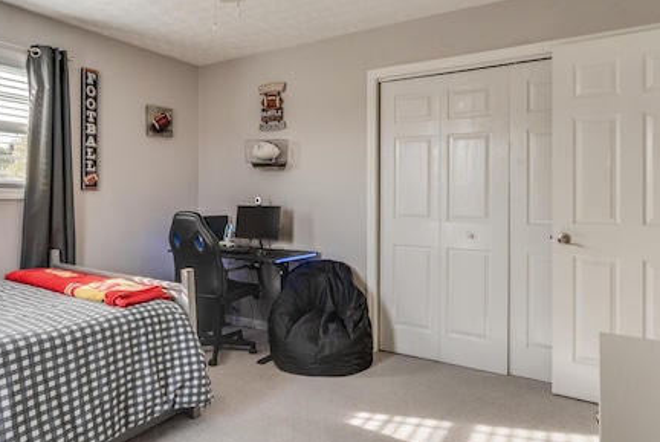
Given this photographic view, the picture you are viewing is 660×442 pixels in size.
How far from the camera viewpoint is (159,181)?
3.91m

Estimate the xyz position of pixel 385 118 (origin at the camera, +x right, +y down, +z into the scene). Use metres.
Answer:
(0.41, -0.76, 3.34)

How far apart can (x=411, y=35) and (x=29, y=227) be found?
289 centimetres

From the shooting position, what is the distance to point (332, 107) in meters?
3.54

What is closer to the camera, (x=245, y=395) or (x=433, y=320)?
(x=245, y=395)

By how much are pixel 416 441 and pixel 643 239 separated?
5.13ft

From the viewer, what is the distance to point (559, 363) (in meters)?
2.67

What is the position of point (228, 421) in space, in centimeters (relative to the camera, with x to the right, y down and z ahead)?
(-53, 103, 239)

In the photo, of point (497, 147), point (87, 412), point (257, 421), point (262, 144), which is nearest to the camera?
point (87, 412)

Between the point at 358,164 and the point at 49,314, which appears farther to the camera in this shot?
the point at 358,164

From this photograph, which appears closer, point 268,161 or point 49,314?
point 49,314

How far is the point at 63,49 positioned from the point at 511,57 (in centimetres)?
304

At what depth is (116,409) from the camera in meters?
2.01

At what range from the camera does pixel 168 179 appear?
157 inches

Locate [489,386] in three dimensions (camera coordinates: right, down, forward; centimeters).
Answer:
(97, 100, 286)

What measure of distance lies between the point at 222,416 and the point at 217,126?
260 cm

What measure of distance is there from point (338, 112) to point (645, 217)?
2.09 m

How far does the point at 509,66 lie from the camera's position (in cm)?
288

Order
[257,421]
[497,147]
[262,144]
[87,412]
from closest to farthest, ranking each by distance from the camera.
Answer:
[87,412]
[257,421]
[497,147]
[262,144]

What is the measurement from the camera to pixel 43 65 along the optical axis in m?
2.97

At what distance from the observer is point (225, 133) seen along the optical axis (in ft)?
13.5

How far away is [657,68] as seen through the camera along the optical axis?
2.35m

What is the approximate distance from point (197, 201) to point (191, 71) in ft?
3.97
